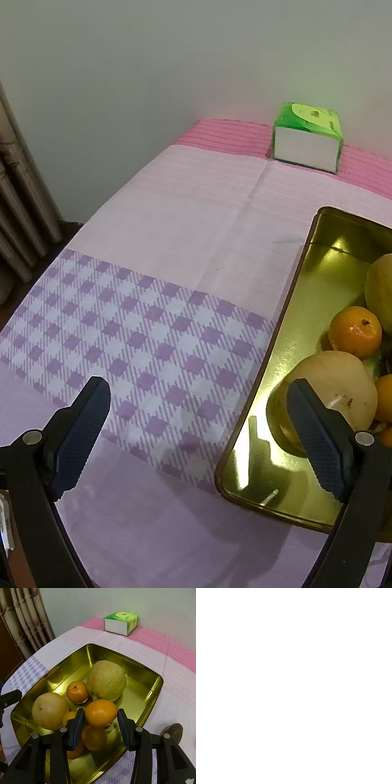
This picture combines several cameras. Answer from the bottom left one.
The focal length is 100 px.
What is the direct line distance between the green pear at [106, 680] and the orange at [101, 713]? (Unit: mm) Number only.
53
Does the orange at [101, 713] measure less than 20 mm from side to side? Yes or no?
no
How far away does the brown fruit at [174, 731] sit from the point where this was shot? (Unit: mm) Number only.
102
